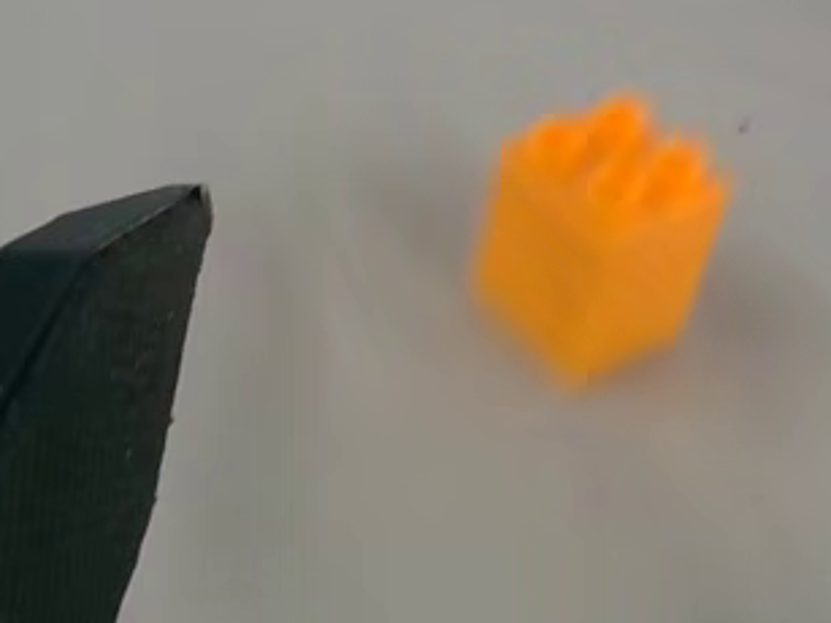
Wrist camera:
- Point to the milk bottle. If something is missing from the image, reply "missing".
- missing
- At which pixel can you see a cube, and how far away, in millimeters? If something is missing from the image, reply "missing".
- (x=599, y=234), 203 mm
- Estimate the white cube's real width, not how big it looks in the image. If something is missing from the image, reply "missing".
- missing
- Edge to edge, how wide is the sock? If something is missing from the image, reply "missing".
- missing
